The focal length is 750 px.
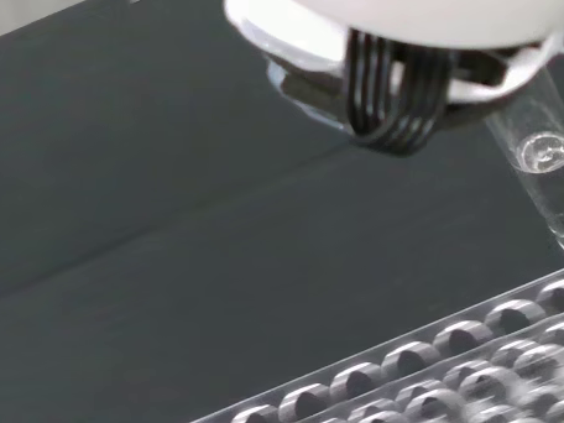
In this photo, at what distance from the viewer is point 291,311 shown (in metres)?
0.435

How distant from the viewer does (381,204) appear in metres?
0.468

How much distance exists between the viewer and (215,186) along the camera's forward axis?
520 mm

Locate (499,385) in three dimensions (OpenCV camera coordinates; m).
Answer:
(0.106, 0.085, 0.365)

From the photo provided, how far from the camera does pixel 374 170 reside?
0.488m

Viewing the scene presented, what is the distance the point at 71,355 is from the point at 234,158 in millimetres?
171

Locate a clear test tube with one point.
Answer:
(555, 182)

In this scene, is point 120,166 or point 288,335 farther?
point 120,166

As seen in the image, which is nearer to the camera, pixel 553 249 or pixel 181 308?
pixel 553 249

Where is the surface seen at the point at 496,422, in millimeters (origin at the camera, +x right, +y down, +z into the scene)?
(101, 100, 352)

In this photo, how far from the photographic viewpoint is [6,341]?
0.481 m

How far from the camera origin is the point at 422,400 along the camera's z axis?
36.9 centimetres

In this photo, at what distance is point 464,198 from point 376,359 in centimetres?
12.1

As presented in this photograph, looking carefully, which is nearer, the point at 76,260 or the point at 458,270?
the point at 458,270

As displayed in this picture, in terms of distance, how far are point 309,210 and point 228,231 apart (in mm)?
55

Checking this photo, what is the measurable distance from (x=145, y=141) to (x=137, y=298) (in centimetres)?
14.6

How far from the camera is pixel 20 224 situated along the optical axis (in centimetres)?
55.0

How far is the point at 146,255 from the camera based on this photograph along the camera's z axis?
497 mm
